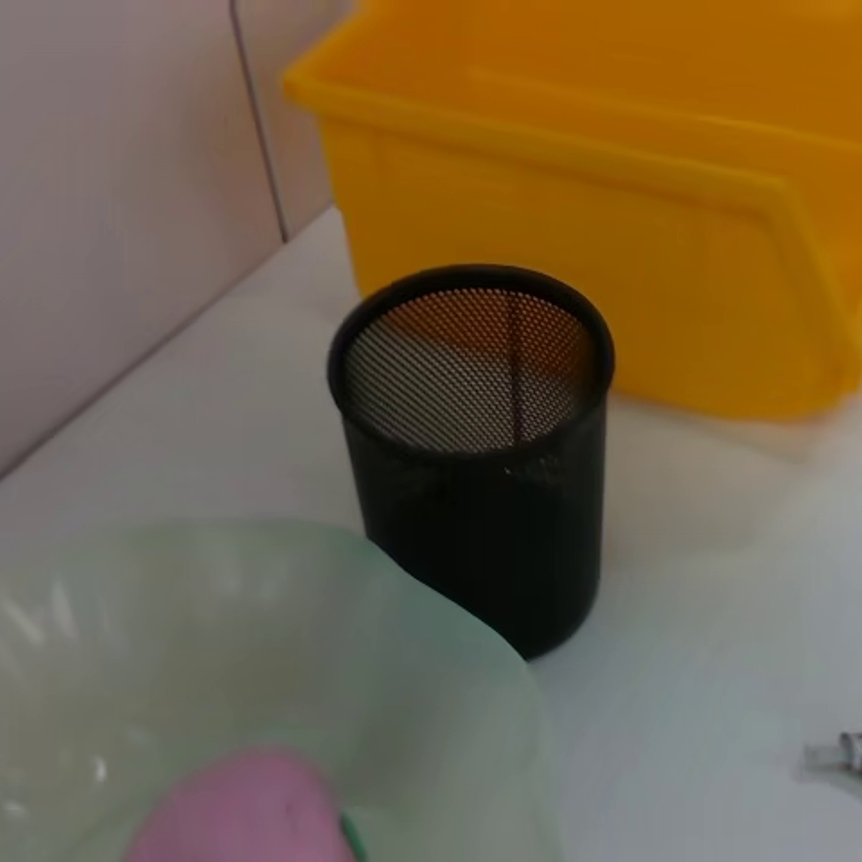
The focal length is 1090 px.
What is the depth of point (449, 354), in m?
0.360
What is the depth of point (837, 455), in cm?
42.0
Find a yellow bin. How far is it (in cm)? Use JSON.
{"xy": [744, 237], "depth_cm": 35.7}
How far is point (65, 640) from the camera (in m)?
0.341
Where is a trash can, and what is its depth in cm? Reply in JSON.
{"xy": [473, 372], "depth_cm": 36.7}
